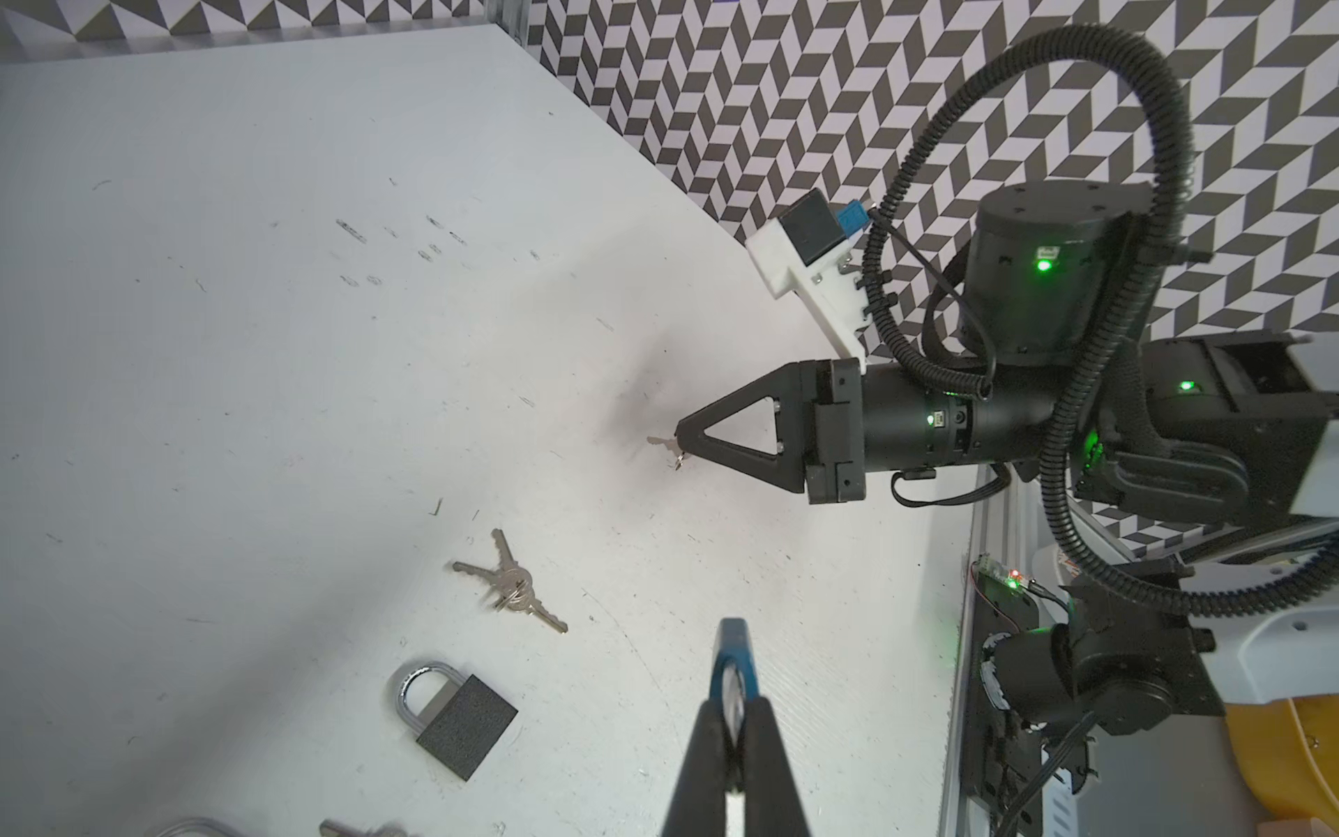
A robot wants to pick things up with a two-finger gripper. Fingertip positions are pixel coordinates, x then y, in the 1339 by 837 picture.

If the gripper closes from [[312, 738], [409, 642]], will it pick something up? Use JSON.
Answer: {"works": false, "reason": "misses"}

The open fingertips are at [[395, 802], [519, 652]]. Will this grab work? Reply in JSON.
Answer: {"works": true}

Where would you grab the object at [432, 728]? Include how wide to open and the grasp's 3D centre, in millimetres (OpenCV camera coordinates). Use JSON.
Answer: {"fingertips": [[408, 807], [522, 660]], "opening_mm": 67, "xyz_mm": [-119, 117, 219]}

